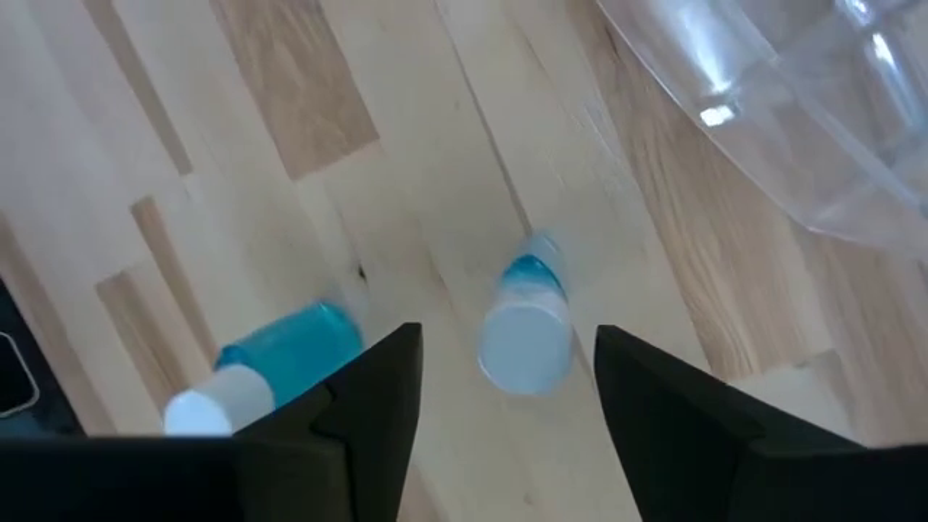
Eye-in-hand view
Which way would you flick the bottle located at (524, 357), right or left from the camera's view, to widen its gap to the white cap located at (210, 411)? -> right
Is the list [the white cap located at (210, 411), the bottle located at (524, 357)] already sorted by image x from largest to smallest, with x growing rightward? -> no
